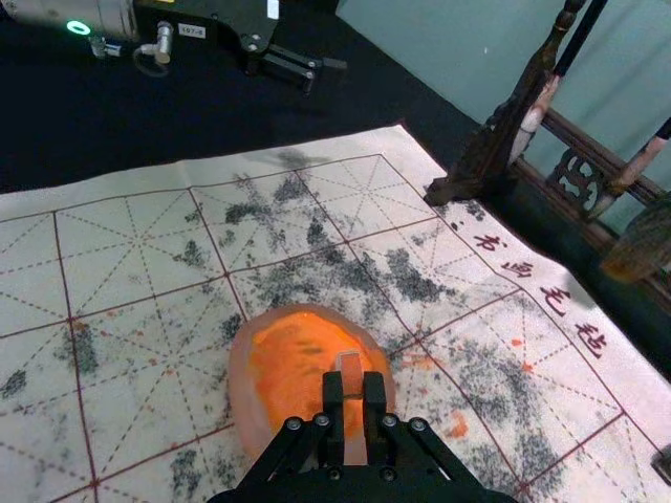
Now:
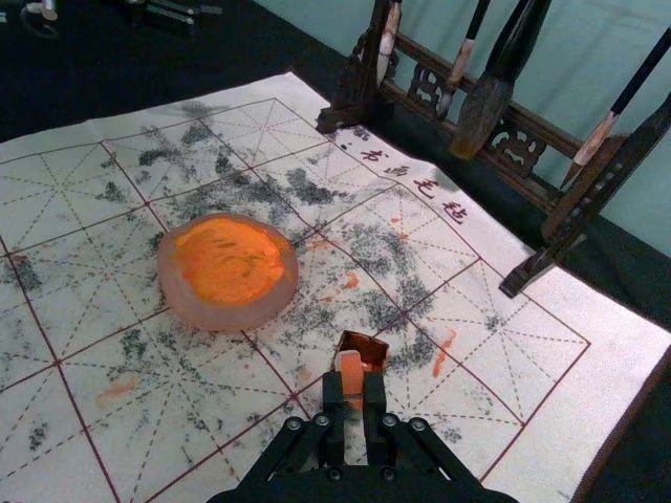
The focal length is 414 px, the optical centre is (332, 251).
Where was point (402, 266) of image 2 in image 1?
[523, 412]
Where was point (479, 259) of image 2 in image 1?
[623, 414]
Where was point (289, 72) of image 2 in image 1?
[399, 125]
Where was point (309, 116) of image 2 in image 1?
[417, 182]
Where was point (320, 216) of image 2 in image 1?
[423, 319]
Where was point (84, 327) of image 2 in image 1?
[133, 436]
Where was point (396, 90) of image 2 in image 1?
[532, 173]
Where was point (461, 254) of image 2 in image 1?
[599, 402]
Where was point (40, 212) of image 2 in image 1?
[113, 269]
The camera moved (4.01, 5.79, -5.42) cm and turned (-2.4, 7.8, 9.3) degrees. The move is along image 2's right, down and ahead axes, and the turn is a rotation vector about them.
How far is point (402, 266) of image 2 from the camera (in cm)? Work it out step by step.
Match in image 1: (523, 412)
Lens distortion: small
Without the rotation = (523, 412) rotated by (2.4, -7.8, -9.3) degrees = (477, 358)
Shift in y = 358 - 266 = 92 px
Pixels from centre = 358 - 251 = 107 px
Depth = (focal length * move down - pixels from centre * move ahead) / shift = (414 * 5.79 - 107 * (-5.42)) / 92 = (2397.06 - (-579.94)) / 92 = 2977 / 92 = 32.4 cm
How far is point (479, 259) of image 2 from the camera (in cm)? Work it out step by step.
Match in image 1: (623, 414)
Lens distortion: small
Without the rotation = (623, 414) rotated by (2.4, -7.8, -9.3) degrees = (561, 342)
Shift in y = 342 - 259 = 83 px
Pixels from centre = 342 - 251 = 91 px
Depth = (focal length * move down - pixels from centre * move ahead) / shift = (414 * 5.79 - 91 * (-5.42)) / 83 = (2397.06 - (-493.22)) / 83 = 2890.28 / 83 = 34.8 cm
